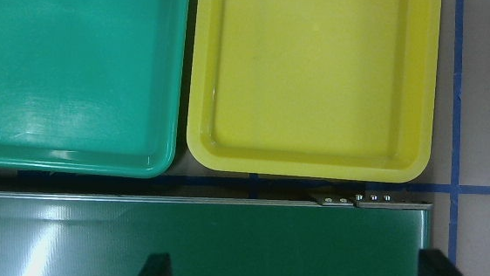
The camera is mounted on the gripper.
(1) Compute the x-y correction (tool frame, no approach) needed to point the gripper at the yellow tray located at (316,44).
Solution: 0.050 metres to the right / 0.102 metres up
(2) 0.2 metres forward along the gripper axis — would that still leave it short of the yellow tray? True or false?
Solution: True
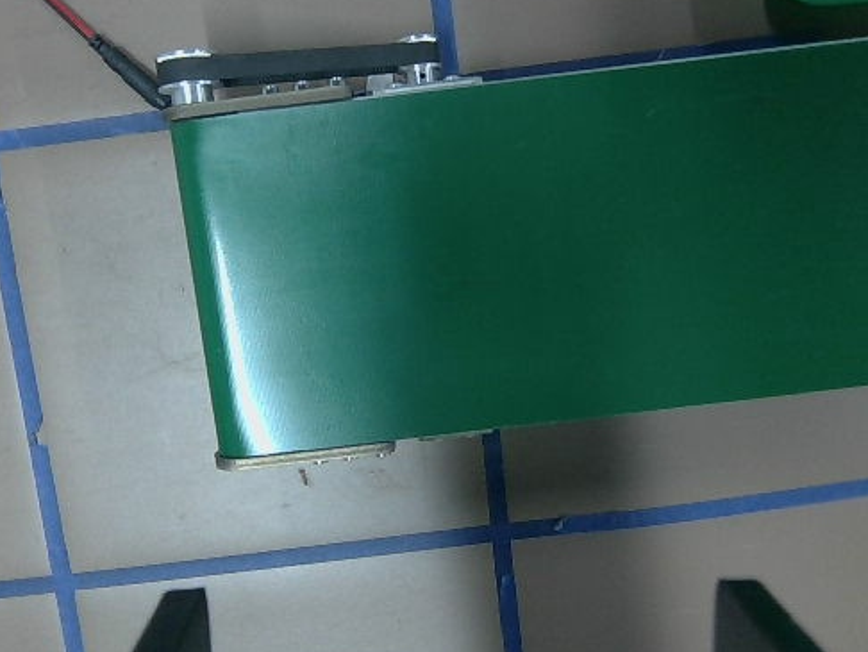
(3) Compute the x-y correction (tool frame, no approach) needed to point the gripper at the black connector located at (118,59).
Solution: 0.149 metres to the left / 0.150 metres up
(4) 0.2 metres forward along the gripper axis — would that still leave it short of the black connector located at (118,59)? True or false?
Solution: True
